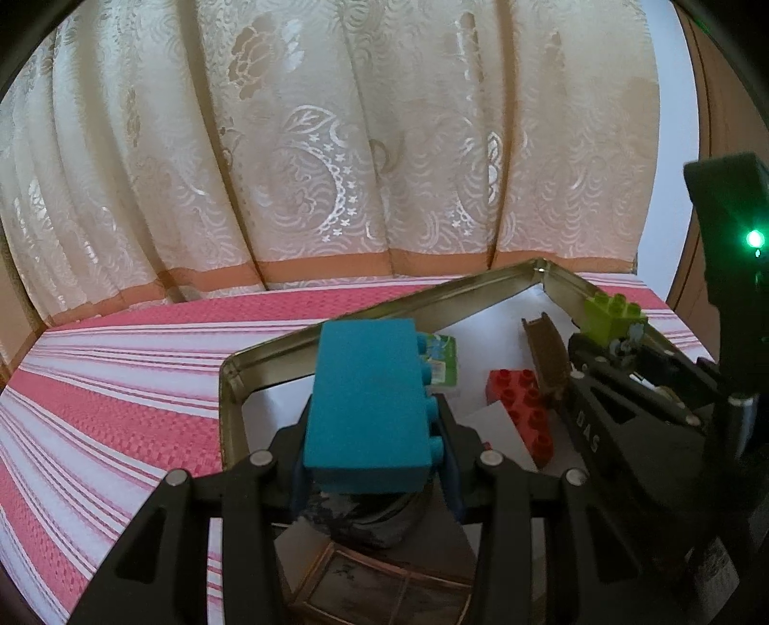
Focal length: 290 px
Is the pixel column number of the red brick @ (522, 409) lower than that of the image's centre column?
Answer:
no
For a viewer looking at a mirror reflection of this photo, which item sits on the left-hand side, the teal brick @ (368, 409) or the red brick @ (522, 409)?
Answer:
the red brick
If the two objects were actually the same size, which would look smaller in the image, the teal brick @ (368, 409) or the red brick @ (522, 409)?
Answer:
the red brick
